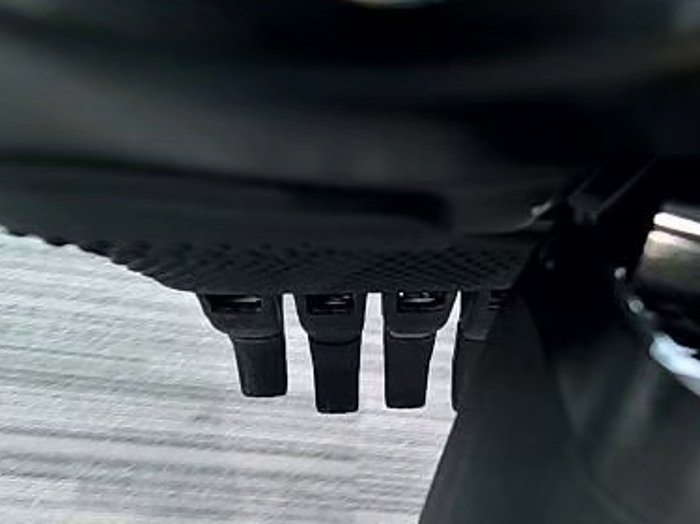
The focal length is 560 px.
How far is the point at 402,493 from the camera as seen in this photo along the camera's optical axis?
1.803ft

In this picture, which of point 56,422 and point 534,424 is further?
point 56,422

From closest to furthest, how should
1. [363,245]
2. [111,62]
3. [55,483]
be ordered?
[111,62]
[363,245]
[55,483]

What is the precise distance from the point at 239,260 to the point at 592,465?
5.5 cm

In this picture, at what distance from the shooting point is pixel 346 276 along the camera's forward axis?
90 mm

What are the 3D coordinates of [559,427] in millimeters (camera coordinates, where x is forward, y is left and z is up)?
(68, -26, -21)

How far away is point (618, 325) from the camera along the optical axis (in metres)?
0.063

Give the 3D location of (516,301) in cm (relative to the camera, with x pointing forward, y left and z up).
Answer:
(7.8, -2.3, -0.6)

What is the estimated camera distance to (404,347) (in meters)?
0.155

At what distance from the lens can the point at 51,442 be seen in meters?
0.539

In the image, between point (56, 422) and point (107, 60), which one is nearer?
point (107, 60)

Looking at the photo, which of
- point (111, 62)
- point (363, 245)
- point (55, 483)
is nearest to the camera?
point (111, 62)

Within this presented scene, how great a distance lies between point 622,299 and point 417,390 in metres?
0.108

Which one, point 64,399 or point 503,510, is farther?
point 64,399

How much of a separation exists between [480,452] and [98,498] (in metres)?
0.556

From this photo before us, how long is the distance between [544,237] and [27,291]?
2.013ft

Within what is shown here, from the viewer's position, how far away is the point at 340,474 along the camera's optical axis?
0.550 metres

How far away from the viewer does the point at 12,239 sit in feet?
1.951

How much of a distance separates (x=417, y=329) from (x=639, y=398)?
8.1 cm

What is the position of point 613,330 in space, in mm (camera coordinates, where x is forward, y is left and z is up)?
(63, -30, -8)

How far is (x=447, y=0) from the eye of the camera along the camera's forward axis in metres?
0.051

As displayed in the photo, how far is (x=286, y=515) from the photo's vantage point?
534 mm
